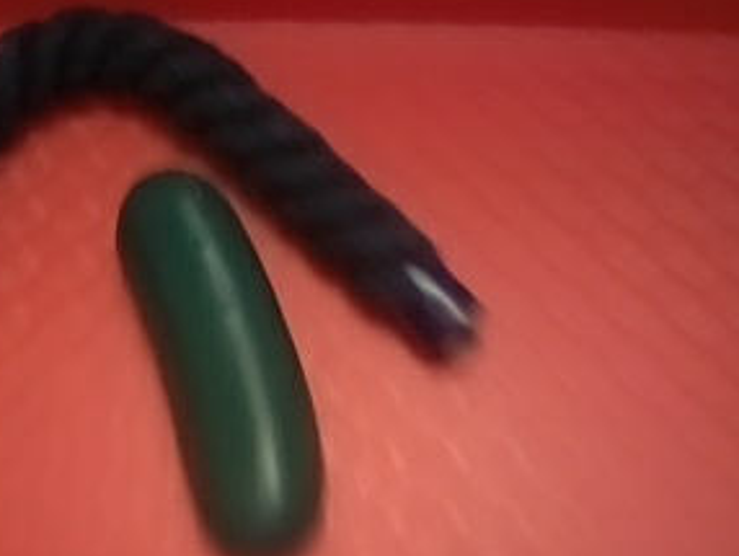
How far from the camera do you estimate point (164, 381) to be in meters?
0.151

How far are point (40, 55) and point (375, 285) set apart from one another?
84 millimetres

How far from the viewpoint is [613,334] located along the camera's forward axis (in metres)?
0.169

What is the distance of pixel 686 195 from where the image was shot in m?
0.183

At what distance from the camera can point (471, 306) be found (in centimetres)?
16.1

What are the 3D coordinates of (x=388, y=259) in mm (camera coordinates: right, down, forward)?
(4, -3, 160)

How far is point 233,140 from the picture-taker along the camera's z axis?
0.169 m

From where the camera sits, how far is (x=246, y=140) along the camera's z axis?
0.551 feet

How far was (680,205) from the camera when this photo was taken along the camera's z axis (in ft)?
0.596

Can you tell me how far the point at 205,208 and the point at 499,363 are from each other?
62 mm

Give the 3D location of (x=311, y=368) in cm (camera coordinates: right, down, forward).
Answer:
(-1.0, 1.7, 16.0)

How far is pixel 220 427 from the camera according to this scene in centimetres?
14.1

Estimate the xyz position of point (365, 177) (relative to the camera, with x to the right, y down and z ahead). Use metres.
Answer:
(-0.001, -0.020, 0.177)

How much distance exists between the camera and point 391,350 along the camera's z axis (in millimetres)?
163

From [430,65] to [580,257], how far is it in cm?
5.2
